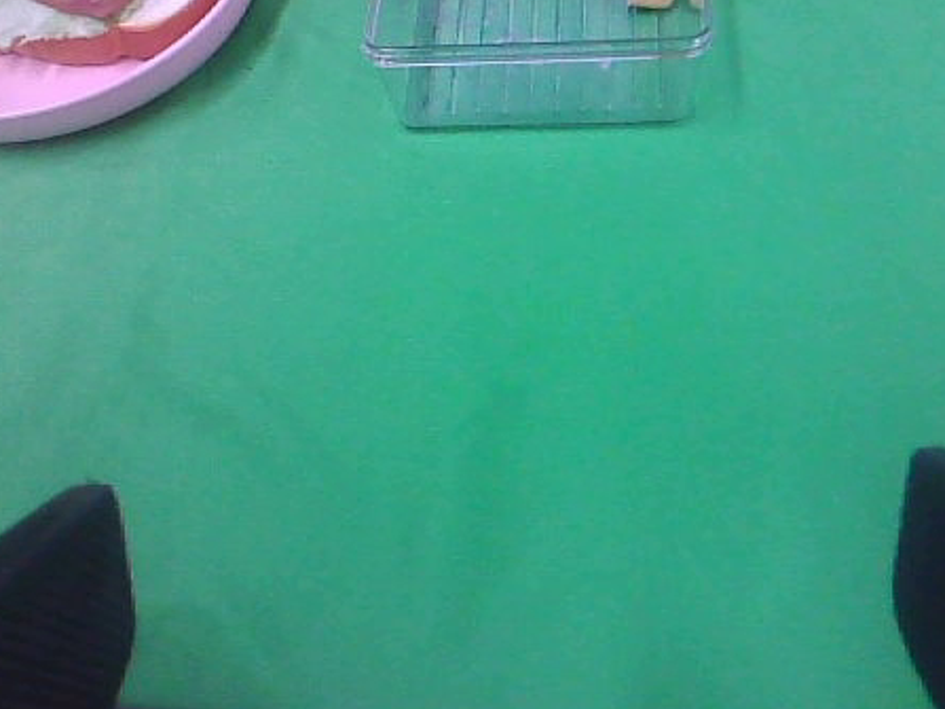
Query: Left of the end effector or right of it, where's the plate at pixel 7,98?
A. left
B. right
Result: A
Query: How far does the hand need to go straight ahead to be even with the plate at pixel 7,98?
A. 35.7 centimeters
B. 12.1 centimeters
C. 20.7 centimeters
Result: A
